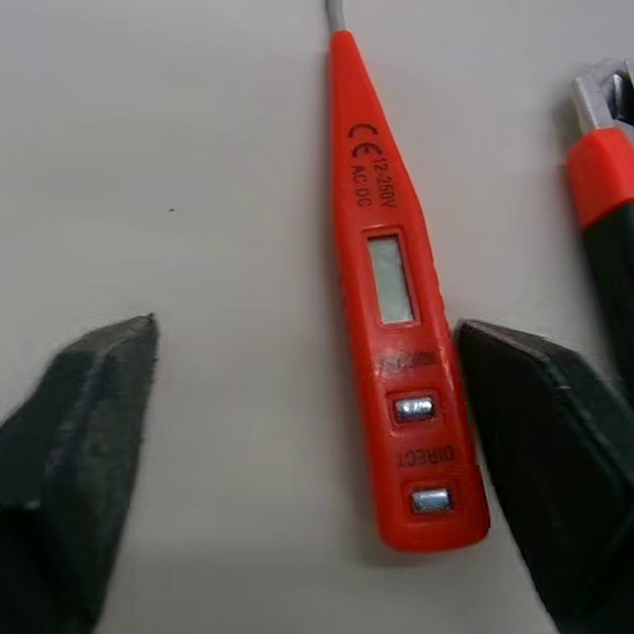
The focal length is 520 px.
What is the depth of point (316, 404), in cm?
9.0
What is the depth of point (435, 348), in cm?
9.0
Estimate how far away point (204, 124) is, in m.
0.112
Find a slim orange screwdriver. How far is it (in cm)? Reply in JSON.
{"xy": [425, 474], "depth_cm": 8.3}
